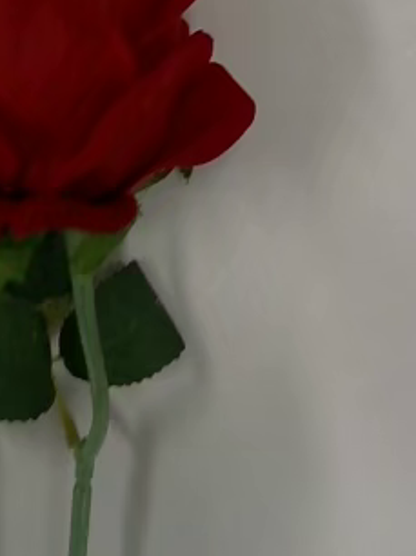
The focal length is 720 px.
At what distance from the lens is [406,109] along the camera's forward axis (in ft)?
0.605

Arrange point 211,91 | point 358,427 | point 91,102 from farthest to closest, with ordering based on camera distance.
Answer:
point 358,427
point 211,91
point 91,102

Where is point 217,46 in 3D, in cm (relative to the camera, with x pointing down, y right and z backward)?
(-6.2, 0.3, -18.6)

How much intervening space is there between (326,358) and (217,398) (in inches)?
1.35

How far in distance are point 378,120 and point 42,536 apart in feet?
0.562

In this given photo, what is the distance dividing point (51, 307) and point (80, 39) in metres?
0.092

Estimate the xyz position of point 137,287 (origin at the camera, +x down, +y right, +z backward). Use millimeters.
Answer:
(3, -20, -203)

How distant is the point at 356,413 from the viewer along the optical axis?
0.213m

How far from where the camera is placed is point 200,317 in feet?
0.692

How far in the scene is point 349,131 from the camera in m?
0.188

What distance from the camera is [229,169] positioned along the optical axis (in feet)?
0.643

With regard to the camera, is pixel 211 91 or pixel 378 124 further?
pixel 378 124

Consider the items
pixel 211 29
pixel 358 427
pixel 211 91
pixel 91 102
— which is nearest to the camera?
pixel 91 102

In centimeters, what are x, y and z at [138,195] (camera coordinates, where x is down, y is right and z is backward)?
(-2.4, -2.0, -20.2)

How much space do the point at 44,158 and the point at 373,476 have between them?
13.9 cm

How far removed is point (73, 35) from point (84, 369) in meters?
0.107

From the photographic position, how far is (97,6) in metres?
0.124

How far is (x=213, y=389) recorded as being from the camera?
218 millimetres

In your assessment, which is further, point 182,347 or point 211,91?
point 182,347

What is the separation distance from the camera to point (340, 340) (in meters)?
0.207

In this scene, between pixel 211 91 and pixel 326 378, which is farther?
pixel 326 378

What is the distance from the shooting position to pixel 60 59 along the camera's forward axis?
12.5 centimetres
